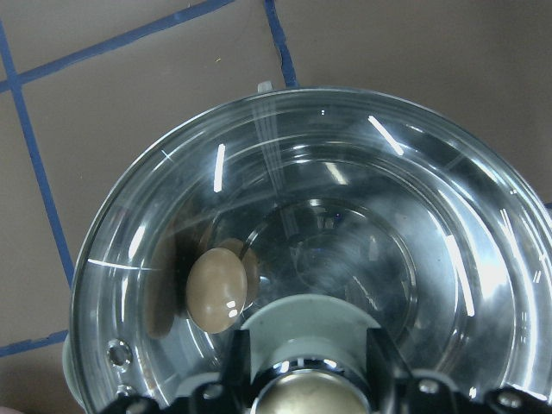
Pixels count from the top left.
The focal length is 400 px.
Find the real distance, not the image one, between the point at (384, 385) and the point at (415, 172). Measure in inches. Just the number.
5

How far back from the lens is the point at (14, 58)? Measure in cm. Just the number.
37

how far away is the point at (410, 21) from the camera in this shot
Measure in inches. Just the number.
12

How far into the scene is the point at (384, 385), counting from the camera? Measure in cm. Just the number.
13

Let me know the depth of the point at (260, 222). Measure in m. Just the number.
0.29

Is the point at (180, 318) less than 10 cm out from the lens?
no

